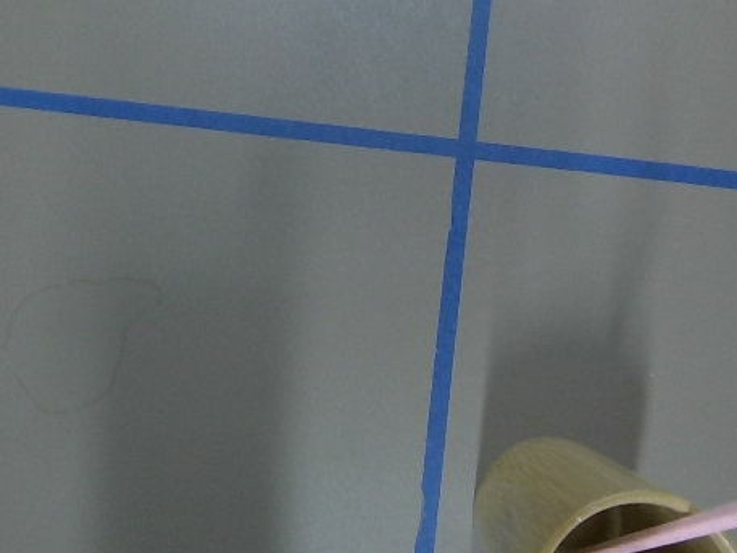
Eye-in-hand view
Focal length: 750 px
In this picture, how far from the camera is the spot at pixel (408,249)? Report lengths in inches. Around 15.7 inches.
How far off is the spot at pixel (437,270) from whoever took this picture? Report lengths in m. Roughly 0.397 meters from the viewpoint.
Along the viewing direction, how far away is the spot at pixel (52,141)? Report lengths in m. About 0.400 meters.
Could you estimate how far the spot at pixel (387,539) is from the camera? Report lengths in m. The camera is 0.391 meters from the spot at pixel (387,539).
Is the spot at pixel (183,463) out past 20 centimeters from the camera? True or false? True
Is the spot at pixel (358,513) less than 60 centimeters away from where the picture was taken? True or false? True
